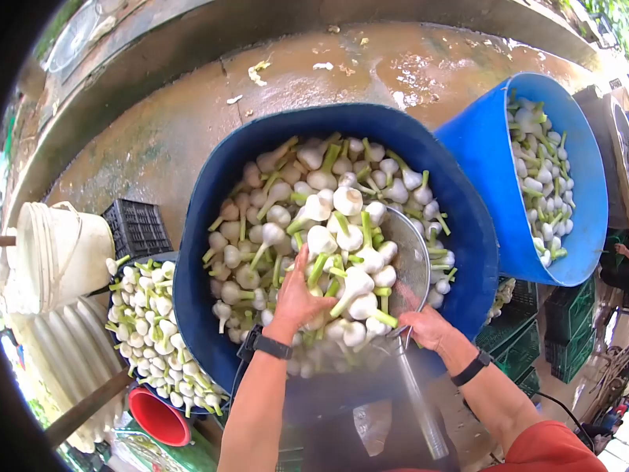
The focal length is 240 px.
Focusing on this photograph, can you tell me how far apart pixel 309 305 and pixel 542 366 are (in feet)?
7.245

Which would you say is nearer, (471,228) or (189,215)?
(189,215)

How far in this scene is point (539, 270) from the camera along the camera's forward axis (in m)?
0.316

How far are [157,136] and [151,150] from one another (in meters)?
0.076

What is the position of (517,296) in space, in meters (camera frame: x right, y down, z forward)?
(1.063, 0.334, 0.914)

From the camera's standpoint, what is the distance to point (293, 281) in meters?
0.395

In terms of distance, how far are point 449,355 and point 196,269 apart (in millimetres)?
491

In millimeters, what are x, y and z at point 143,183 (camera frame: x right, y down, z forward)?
(-858, -247, 952)

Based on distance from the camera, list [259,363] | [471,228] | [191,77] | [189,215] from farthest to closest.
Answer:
[191,77] → [471,228] → [189,215] → [259,363]

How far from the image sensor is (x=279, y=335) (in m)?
0.337

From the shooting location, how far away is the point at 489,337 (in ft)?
2.616

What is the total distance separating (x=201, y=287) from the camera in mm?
464

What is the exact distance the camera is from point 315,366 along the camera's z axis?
19.88 inches

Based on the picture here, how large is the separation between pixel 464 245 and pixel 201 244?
0.577m

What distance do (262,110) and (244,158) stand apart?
0.618m

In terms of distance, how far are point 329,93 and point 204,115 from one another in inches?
23.15

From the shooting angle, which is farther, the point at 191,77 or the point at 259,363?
the point at 191,77

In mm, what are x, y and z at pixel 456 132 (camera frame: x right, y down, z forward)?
(336, -253, 471)

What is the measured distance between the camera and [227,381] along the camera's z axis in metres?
0.381

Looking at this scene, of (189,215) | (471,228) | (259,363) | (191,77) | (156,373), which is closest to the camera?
(259,363)

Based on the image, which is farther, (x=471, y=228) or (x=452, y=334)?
(x=471, y=228)

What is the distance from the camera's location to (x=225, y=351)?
45.4 centimetres

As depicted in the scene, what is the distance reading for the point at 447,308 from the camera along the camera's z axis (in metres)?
0.522
